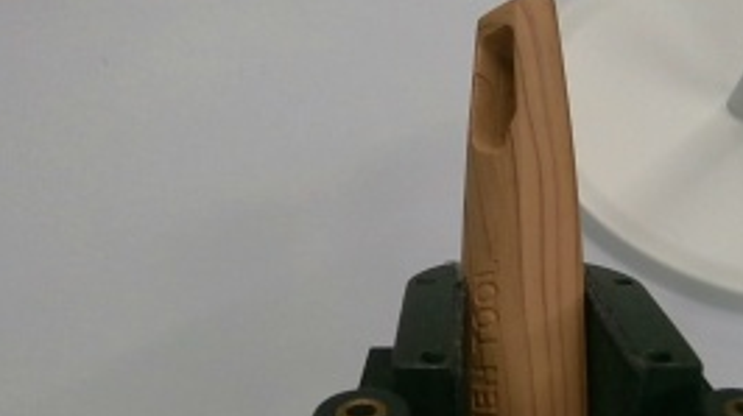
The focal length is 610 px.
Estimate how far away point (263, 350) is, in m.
0.220
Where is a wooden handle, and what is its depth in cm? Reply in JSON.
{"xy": [520, 294], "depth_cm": 8.9}
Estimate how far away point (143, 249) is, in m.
0.240
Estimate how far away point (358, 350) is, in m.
0.221
